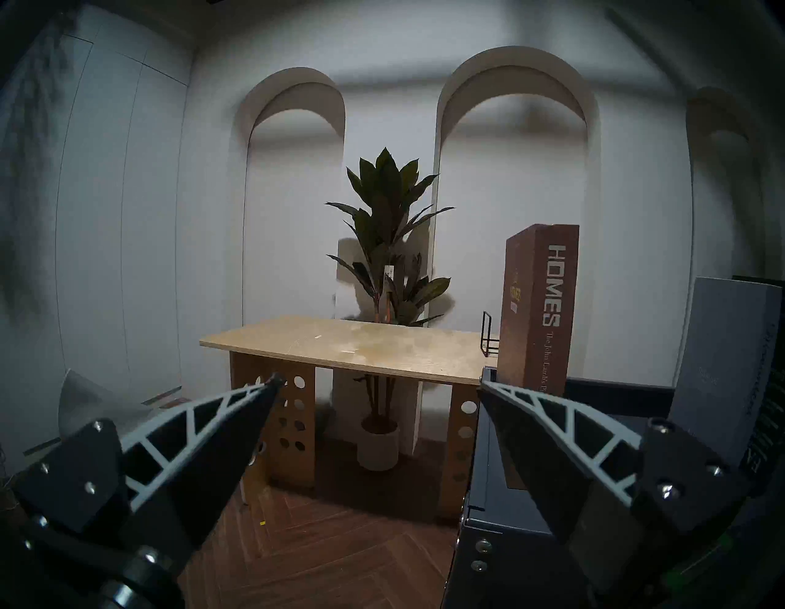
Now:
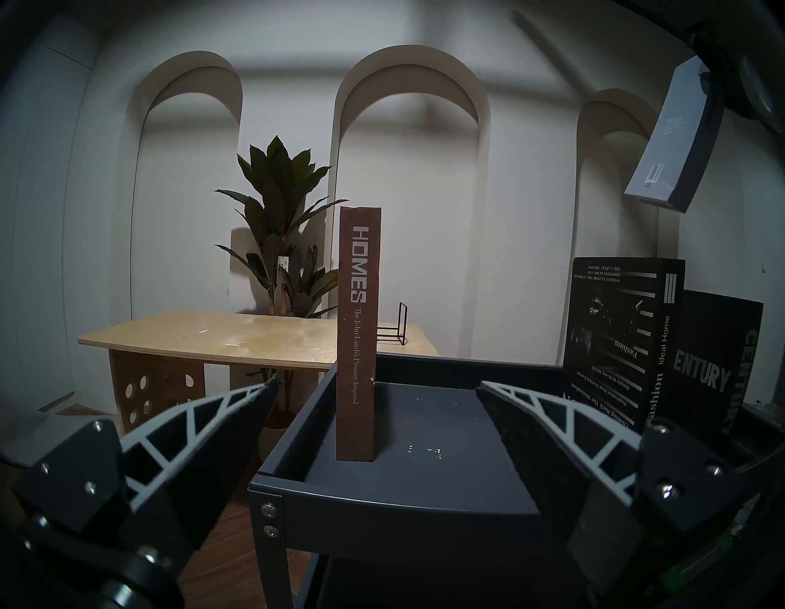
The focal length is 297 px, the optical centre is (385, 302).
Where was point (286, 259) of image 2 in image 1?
[392, 268]
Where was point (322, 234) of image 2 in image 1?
[425, 243]
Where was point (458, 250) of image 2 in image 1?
hidden
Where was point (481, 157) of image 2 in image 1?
[590, 157]
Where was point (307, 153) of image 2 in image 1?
[415, 163]
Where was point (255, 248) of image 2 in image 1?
[361, 257]
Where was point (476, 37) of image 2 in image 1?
[574, 36]
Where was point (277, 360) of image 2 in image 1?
[394, 369]
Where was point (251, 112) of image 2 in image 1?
[354, 126]
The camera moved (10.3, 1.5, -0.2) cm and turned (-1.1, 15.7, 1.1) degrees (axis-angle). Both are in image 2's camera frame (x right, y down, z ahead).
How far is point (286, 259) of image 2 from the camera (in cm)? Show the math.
Match in image 1: (392, 268)
Lens distortion: small
Without the rotation = (392, 268) rotated by (1.1, -15.7, -1.1) degrees = (308, 262)
Parallax in x = 308 - 286 = 22 px
Pixels from centre = 308 - 385 = -77 px
Depth = (focal length * move right - pixels from centre * move ahead) / parallax = (297 * 10.3 - (-77) * (-0.2)) / 22 = (3059.1 - 15.4) / 22 = 3043.7 / 22 = 138.3 cm
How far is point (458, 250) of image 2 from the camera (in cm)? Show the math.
Match in image 1: hidden, so can't triangulate
Depth by eye ≈ 168.7 cm
